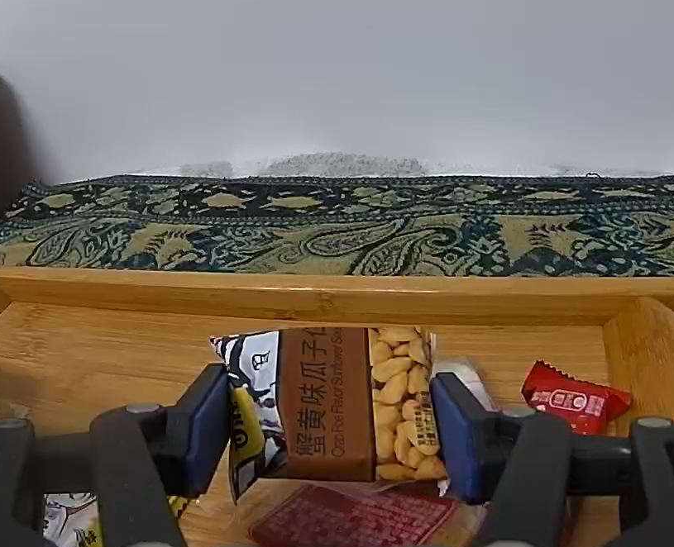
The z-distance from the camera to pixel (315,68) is 45.0cm.
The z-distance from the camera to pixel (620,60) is 39.3cm.
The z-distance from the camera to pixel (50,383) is 24.1cm.
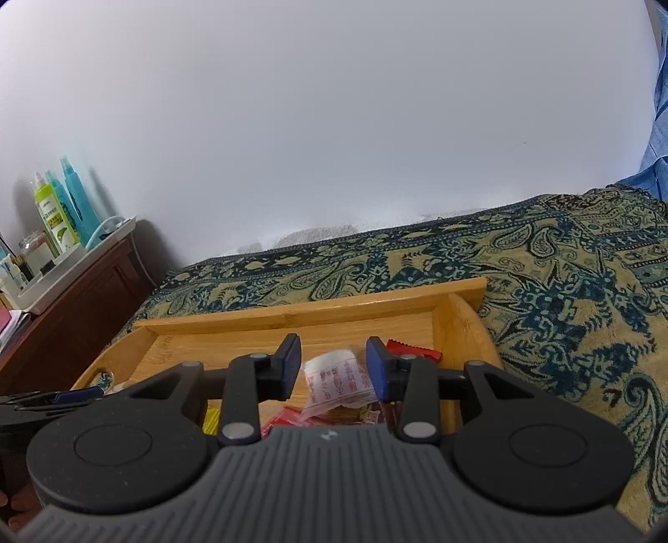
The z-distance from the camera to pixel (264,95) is 38.2cm.
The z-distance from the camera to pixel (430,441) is 5.4cm.
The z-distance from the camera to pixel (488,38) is 28.0cm.
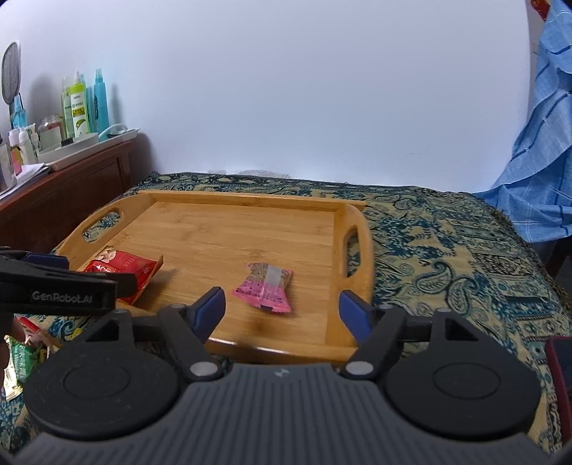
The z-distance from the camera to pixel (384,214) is 38.9cm.
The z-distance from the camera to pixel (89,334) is 6.4cm.
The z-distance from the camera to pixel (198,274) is 25.4cm.
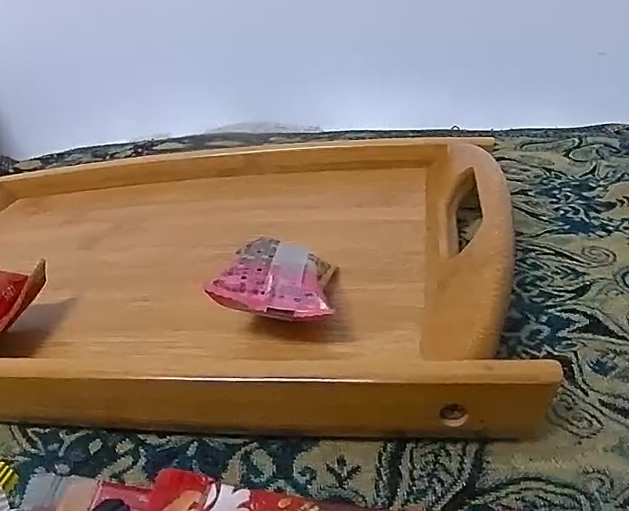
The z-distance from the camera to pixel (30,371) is 20.8cm.
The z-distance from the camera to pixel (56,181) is 44.8cm.
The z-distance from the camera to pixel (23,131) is 70.4cm.
